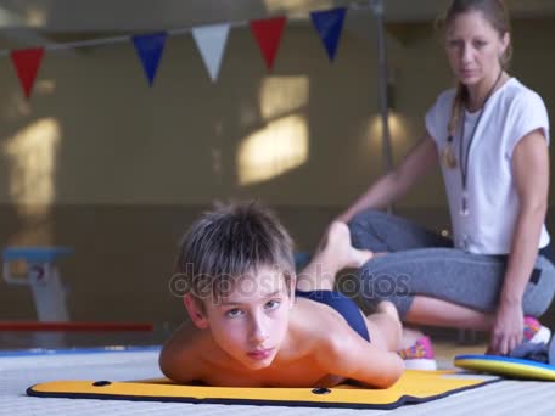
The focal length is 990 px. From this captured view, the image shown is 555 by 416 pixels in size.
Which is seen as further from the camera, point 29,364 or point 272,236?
point 29,364

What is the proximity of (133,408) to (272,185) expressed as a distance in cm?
558

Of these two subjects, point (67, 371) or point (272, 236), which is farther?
point (67, 371)

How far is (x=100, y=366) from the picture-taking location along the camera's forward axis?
108 inches

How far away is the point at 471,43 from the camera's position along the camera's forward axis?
8.92ft

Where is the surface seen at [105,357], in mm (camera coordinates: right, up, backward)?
(-554, -480, -3206)

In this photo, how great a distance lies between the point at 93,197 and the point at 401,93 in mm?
2460

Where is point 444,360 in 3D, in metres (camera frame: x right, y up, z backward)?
(0.60, -0.55, -3.54)

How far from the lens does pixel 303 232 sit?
716 cm

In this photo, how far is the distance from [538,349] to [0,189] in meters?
5.88

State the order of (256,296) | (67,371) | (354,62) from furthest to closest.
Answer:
(354,62) > (67,371) > (256,296)

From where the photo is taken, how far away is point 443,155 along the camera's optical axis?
115 inches

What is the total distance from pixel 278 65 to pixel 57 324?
2444 mm

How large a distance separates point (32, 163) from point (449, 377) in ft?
19.2

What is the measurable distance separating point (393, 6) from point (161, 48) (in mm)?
1327

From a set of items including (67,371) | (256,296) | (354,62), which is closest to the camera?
(256,296)

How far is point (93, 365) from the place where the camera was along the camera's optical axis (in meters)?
2.81

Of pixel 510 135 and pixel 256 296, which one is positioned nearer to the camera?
pixel 256 296

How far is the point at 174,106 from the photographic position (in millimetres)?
7412

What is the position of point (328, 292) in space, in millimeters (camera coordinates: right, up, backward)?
(112, -188, -2208)

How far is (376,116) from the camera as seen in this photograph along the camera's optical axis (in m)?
6.95

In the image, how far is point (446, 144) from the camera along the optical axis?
2.92 meters

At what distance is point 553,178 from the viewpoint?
6.58 metres
